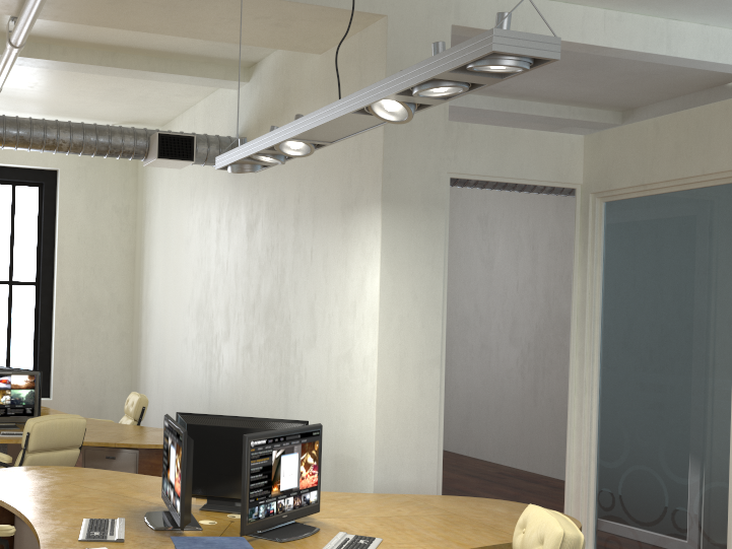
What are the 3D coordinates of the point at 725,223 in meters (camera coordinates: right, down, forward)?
(2.31, -0.32, 6.69)

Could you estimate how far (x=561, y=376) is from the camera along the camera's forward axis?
1212cm

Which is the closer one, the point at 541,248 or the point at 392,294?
the point at 392,294

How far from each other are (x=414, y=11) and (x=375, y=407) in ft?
9.66

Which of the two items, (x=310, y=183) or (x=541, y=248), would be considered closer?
(x=310, y=183)

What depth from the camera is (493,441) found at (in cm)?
1318

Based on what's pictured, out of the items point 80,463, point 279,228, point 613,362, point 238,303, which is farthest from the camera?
point 80,463

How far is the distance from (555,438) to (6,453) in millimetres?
6865

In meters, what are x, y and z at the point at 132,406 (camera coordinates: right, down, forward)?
(-2.51, 1.44, 9.53)

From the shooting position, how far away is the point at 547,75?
32.3ft

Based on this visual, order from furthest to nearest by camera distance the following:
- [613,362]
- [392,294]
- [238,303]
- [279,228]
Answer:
[238,303] > [279,228] > [613,362] > [392,294]

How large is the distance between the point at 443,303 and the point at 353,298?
0.66m

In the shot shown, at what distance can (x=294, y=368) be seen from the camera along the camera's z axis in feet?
26.1

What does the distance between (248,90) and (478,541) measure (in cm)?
569

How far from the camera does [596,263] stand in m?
7.61

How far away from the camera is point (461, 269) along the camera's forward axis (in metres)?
14.1

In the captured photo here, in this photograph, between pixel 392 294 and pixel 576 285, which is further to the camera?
pixel 576 285

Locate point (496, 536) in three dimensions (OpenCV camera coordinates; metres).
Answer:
(0.69, 1.42, 5.10)

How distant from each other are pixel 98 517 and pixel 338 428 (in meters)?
2.75

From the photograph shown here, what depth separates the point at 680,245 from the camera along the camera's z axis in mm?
6988

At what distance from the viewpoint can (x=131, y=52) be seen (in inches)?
338

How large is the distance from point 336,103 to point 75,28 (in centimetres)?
426

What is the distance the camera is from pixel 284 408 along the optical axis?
319 inches
